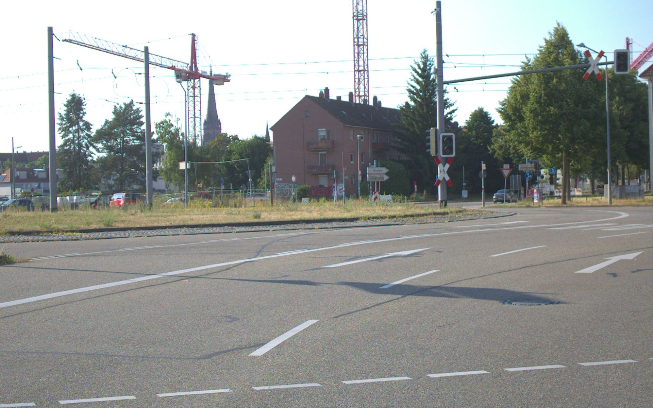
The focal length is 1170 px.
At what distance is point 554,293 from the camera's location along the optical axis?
15554mm

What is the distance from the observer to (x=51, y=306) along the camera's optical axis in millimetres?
14397

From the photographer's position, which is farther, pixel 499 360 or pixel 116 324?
pixel 116 324

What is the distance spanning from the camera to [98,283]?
17.5 meters

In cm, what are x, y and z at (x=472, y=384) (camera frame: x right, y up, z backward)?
(113, -140, -889)

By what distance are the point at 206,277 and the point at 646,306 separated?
720 centimetres

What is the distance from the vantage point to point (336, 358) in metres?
10.1

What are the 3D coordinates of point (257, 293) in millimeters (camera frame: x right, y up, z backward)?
(-916, -1272, -15939)

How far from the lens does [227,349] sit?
10.7m

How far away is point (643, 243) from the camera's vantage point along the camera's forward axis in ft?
82.1

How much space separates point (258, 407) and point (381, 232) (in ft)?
75.7

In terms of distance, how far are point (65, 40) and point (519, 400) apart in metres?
48.0

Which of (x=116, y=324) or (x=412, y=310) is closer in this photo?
(x=116, y=324)

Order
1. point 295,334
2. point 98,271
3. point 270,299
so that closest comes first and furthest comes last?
point 295,334, point 270,299, point 98,271

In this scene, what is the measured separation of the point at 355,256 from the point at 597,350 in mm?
12198

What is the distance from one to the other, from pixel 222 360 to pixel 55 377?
1478 millimetres

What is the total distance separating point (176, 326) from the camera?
1247 cm

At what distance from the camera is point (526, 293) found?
1564 centimetres

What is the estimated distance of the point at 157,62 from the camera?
2422 inches

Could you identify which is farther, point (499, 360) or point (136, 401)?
point (499, 360)

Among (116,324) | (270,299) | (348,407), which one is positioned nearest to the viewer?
(348,407)

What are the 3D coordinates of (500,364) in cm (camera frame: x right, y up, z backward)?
(147, -137, -971)

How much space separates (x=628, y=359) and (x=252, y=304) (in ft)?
18.6
